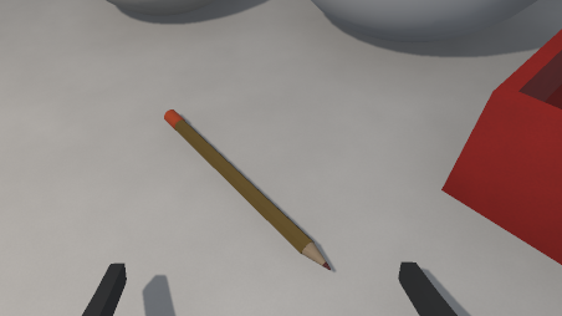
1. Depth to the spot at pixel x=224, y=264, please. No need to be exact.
Estimated at 6 inches.
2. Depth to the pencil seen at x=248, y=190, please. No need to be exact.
Estimated at 7 inches.
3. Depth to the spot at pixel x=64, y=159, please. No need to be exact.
Estimated at 7 inches.
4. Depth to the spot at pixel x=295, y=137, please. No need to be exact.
Estimated at 8 inches.
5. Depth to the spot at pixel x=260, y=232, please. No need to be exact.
Estimated at 6 inches.
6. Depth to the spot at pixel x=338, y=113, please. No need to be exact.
Estimated at 8 inches.
